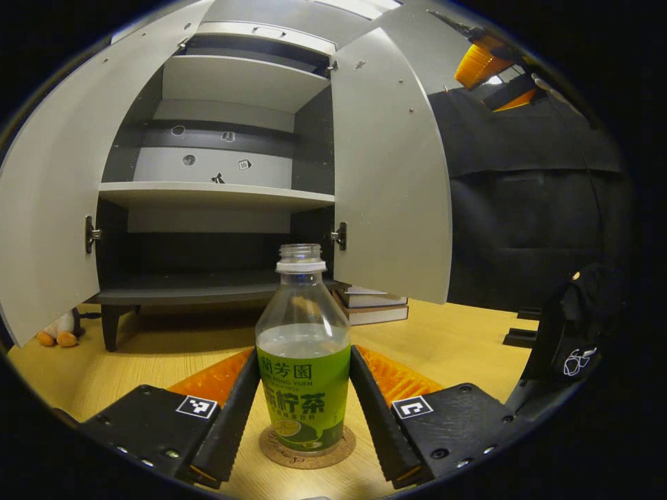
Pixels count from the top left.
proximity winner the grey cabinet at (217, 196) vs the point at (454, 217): The grey cabinet at (217, 196)
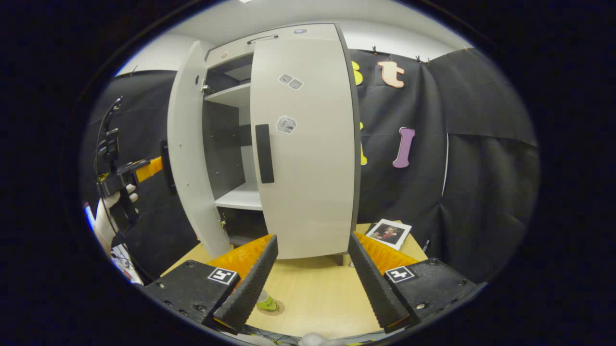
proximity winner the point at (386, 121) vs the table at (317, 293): The table at (317, 293)
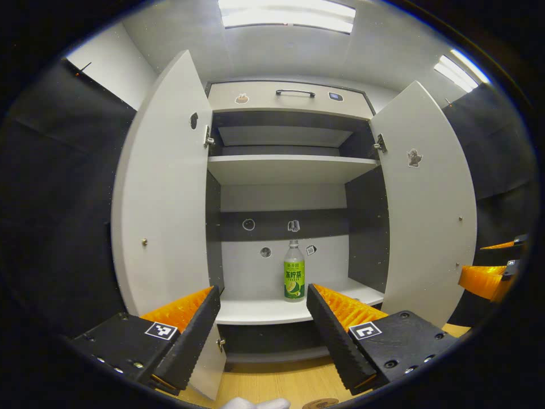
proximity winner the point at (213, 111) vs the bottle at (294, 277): The point at (213, 111)
